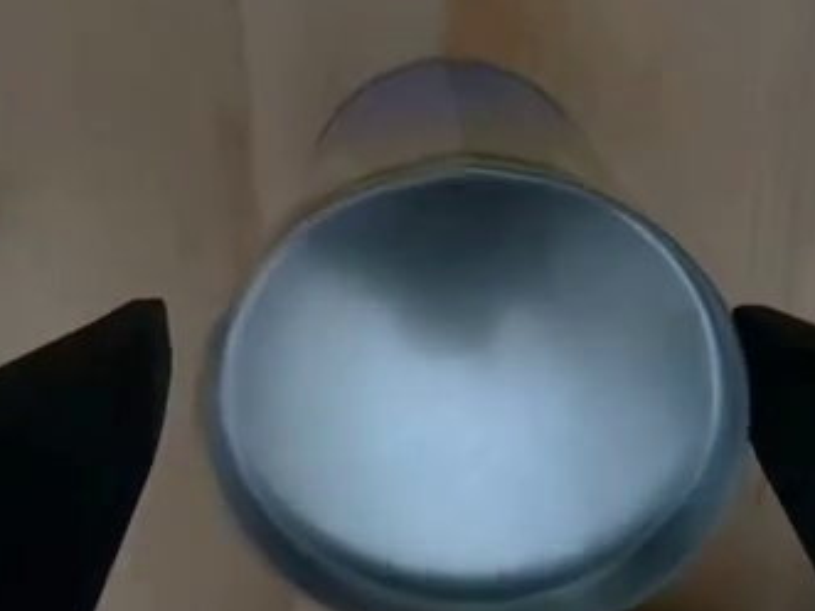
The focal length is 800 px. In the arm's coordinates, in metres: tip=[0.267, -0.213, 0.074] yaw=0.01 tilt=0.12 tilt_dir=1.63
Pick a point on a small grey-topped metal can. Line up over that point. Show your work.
Small grey-topped metal can: at (476, 383)
Where the gripper would land: (465, 345)
Offset right in the image ≈ 0.000 m
Offset up in the image ≈ 0.002 m
Image right, in the arm's axes = (cos(yaw), sin(yaw)) = (cos(0.01), sin(0.01)) = (1.000, 0.010)
Image up, in the arm's axes = (-sin(yaw), cos(yaw)) = (-0.010, 1.000)
Move = offset right × image right + offset up × image up = 0.000 × (1.000, 0.010) + 0.002 × (-0.010, 1.000) = (0.000, 0.002) m
New position = tip + move = (0.267, -0.213) + (0.000, 0.002) = (0.267, -0.211) m
Length of the move = √(0.000² + 0.002²) = 0.002 m
Lined up to begin with (within 0.02 m)? 0.002 < 0.02, so yes
